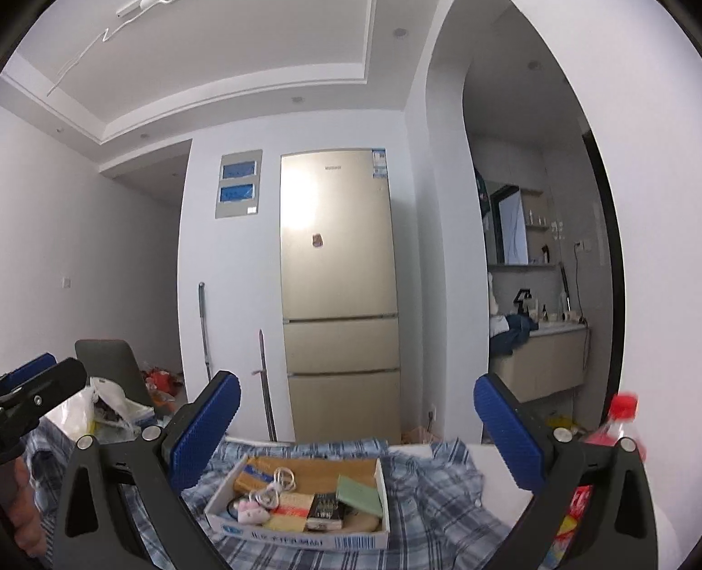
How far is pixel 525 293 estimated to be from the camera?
1.556 meters

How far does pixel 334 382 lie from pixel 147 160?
2599 mm

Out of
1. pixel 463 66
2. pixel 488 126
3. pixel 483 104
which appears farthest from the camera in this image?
pixel 488 126

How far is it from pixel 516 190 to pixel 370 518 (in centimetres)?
218.6

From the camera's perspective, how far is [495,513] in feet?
0.838

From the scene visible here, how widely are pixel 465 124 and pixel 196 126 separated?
6.922 feet

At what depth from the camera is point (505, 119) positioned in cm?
157.7

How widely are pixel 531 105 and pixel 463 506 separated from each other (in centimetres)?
219.2

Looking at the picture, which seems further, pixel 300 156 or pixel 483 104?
pixel 483 104

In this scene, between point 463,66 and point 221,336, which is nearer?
point 463,66

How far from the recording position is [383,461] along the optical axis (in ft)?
1.407

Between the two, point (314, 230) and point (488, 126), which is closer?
point (314, 230)

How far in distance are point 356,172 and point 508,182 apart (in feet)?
4.304

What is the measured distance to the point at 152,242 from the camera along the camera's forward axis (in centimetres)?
287.1

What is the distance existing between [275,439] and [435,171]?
1.728 metres

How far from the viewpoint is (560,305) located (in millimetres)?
1599

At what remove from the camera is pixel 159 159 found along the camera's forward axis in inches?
78.63

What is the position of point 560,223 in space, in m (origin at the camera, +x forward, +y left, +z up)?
(1.727, -1.669, 0.508)

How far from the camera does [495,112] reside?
1.525 m

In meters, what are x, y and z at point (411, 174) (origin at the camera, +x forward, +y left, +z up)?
(1.798, -0.419, 0.770)

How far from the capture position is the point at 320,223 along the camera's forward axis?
1250 millimetres

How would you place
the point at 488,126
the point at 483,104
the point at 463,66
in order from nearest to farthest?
the point at 463,66, the point at 483,104, the point at 488,126

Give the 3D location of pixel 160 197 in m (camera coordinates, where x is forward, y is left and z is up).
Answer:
(2.859, 2.457, 1.148)
